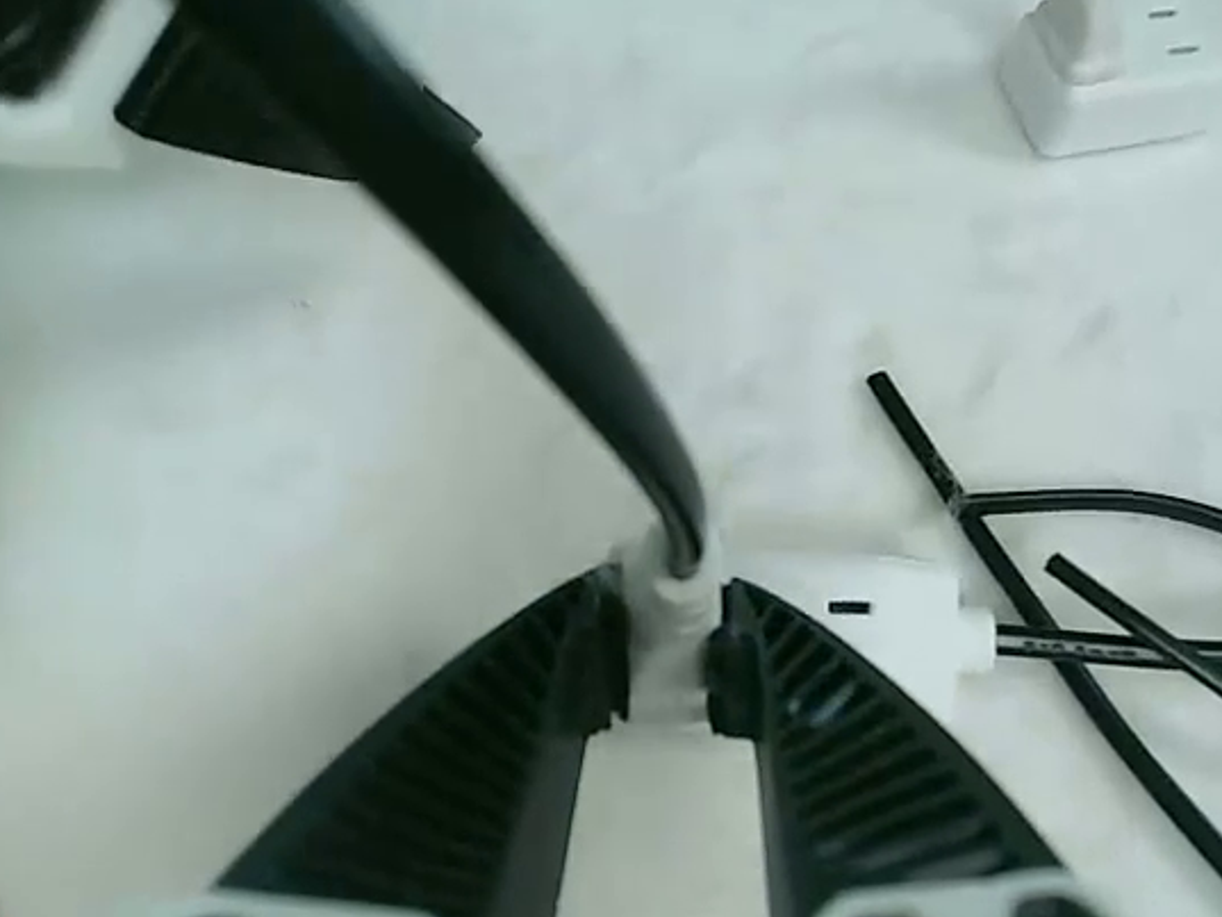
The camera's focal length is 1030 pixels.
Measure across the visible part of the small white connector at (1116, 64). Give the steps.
True size ≈ 5.2 cm
Edges: (1040, 152), (1172, 2)
Size in pixels = √((1172 - 1040)² + (152 - 2)²) = 200 px
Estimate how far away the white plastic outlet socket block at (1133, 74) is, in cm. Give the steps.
True size ≈ 3.1 cm
Edges: (1130, 13), (1137, 143)
Size in pixels = √((1137 - 1130)² + (143 - 13)²) = 130 px
Distance = focal length · true size / size in pixels = 1030 · 3.1 / 130 = 24.6 cm
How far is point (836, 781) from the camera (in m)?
0.095
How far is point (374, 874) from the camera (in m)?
0.083
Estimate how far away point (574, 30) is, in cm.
28.1
